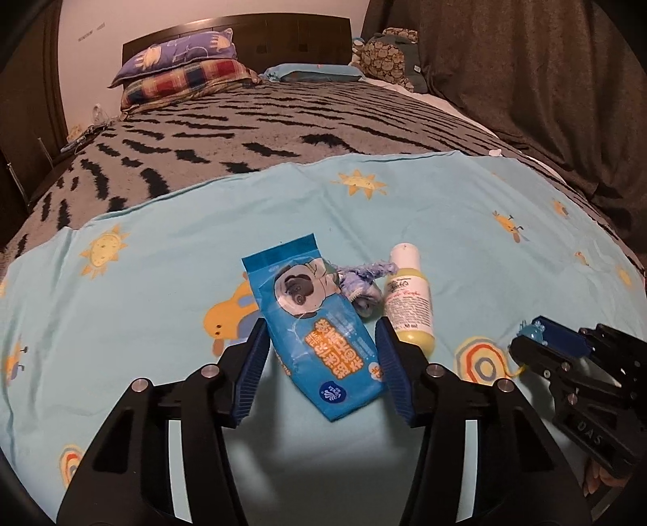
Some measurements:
depth difference (the point at 292,60 farther than the point at 427,386): 1.108 meters
the point at 228,241 distance to camera: 0.199 meters
lens-to-point at 473,235 distance: 0.213 meters
depth separation the point at 125,361 to the point at 142,165: 0.223 meters
straight-line distance the point at 427,386 to the point at 125,361: 0.175 meters
